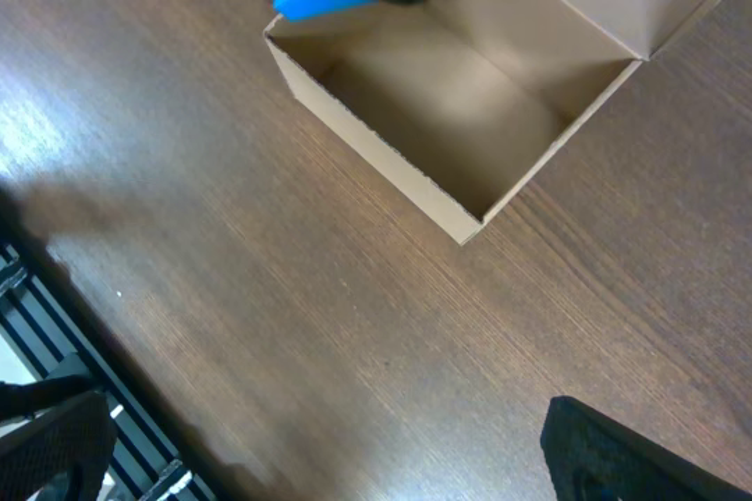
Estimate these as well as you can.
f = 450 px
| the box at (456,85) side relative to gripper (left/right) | right |
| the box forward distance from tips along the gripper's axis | 33.0 centimetres |
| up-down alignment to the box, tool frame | up 3.9 centimetres |
